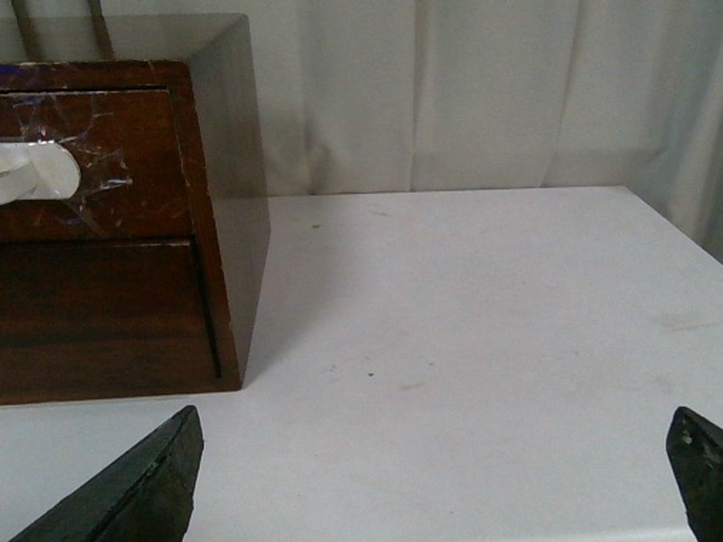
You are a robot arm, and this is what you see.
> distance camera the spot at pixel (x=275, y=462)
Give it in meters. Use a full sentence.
The range from the camera to the spot at pixel (x=275, y=462) is 0.336 meters.
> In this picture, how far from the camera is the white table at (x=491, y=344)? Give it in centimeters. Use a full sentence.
The depth of the white table at (x=491, y=344) is 43.7 centimeters.
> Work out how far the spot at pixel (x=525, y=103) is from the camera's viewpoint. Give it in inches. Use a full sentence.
The camera is separated from the spot at pixel (x=525, y=103) by 25.0 inches.
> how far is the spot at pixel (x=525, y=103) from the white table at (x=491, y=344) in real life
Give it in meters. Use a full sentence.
The segment joining the white table at (x=491, y=344) and the spot at pixel (x=525, y=103) has a length of 0.325 meters.
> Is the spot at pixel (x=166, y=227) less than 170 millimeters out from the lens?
no
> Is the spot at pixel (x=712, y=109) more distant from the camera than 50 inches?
no
